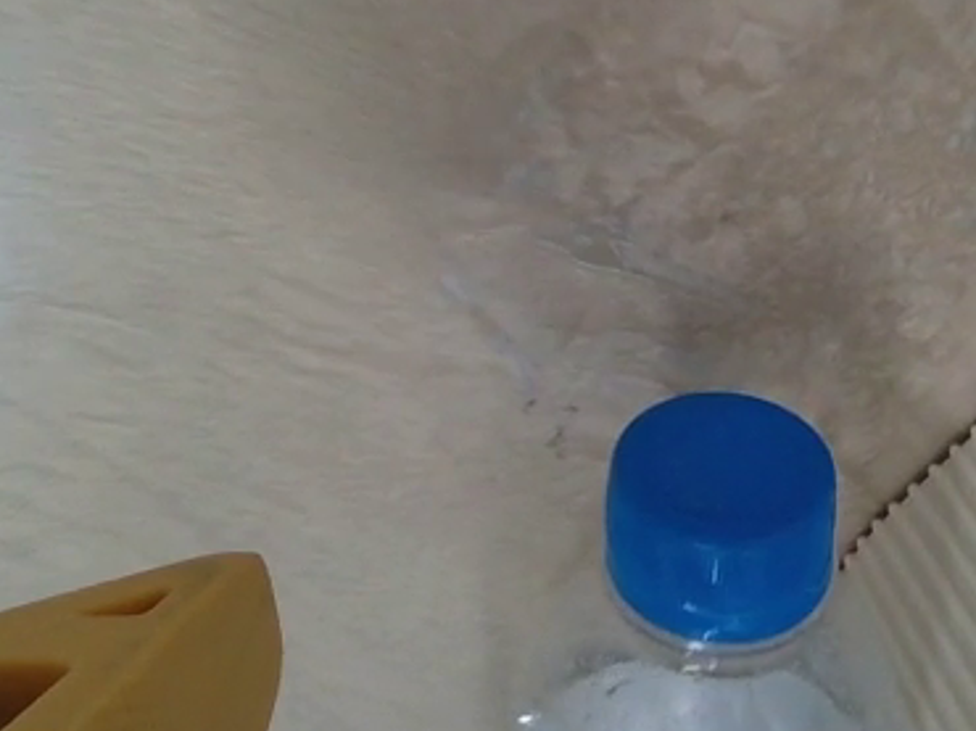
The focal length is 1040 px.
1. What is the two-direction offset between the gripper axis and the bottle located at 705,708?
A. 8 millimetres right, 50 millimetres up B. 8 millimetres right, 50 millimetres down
B
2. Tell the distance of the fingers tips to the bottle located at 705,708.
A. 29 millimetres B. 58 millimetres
B
